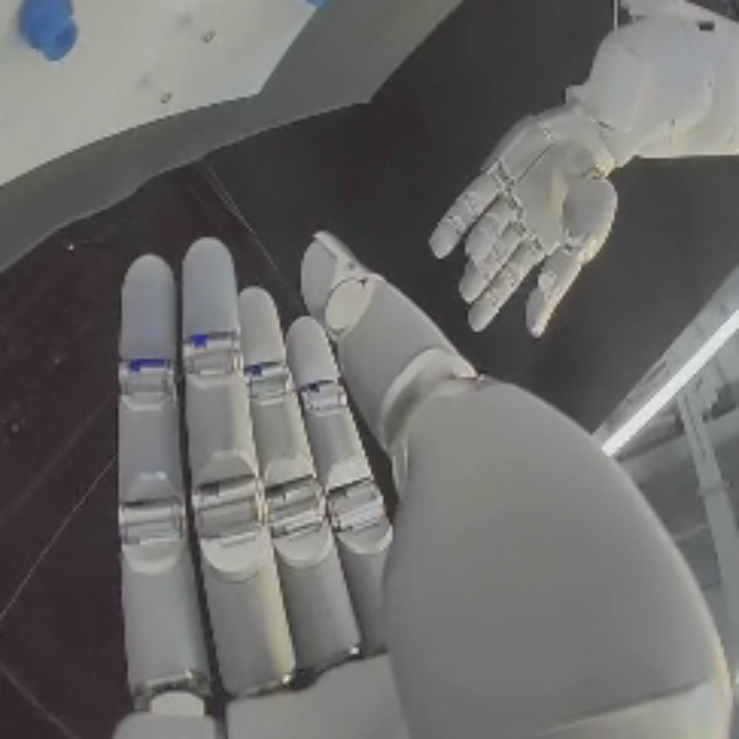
Prompt: Please report the distance between the lens and the point at [673, 238]. Measure in mm. Tell me briefly.
Response: Roughly 1006 mm from the viewpoint.

Prompt: If you measured from the camera, would the point at [177, 31] or the point at [83, 588] be closer? Answer in a sentence.
Response: The nearer one is the point at [177, 31].

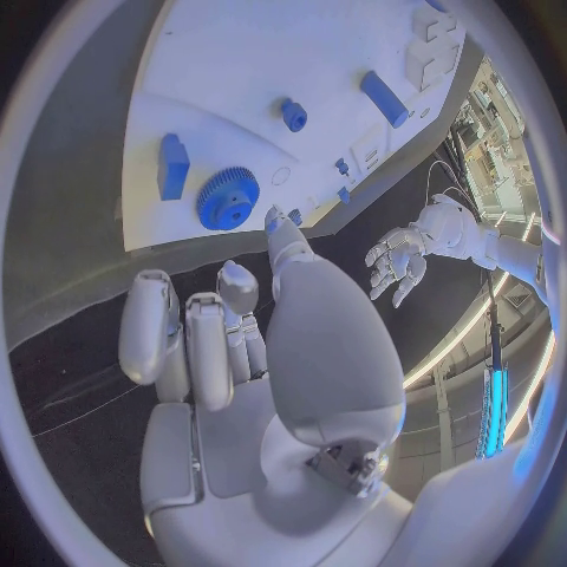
Prompt: Please report the distance between the lens and the point at [178, 124]. Measure in mm. Tell me briefly.
Response: Roughly 63 mm from the viewpoint.

Prompt: If you measured from the camera, would the point at [225, 189] or the point at [258, 177] be closer? Answer in a sentence.
Response: The nearer one is the point at [225, 189].

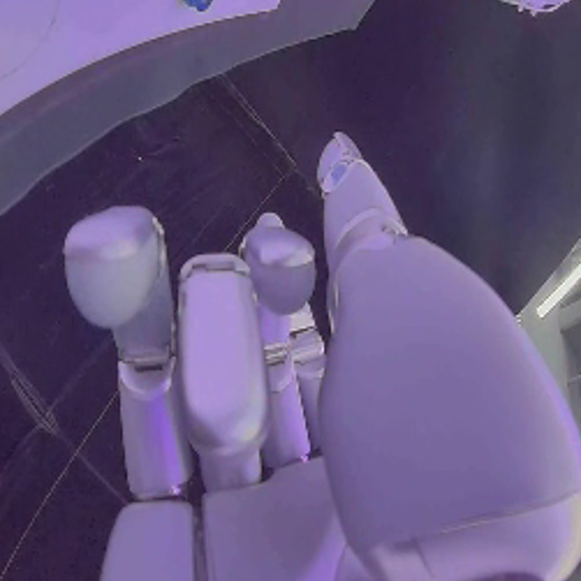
Prompt: Please report the distance between the lens and the point at [450, 40]. Measure in mm. Tell me briefly.
Response: Roughly 769 mm from the viewpoint.

Prompt: If you measured from the camera, would the point at [373, 109] or the point at [572, 362] be closer? Answer in a sentence.
Response: The nearer one is the point at [373, 109].

